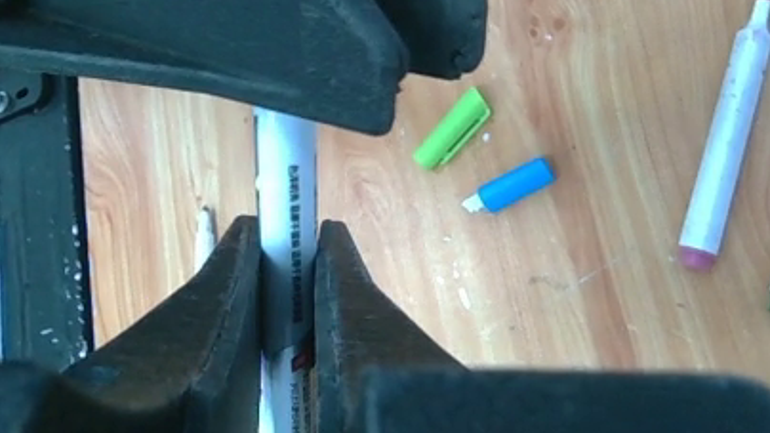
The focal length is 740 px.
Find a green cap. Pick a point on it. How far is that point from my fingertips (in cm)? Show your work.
Where the fingertips would meet: pixel (293, 239), depth ~ 14.9 cm
Green cap: pixel (469, 113), depth ~ 32.3 cm
Forward = object depth - fingertip depth = 32.3 - 14.9 = 17.4 cm
Right of the fingertips ~ 6.9 cm
Down from the fingertips ~ -3.2 cm
Distance = sqrt(forward**2 + right**2 + down**2) = sqrt(17.4**2 + 6.9**2 + (-3.2)**2) = 19.0 cm
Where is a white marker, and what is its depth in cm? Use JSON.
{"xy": [706, 218], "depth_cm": 27.0}
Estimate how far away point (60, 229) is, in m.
0.436
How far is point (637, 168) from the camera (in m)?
0.295
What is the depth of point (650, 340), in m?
0.280
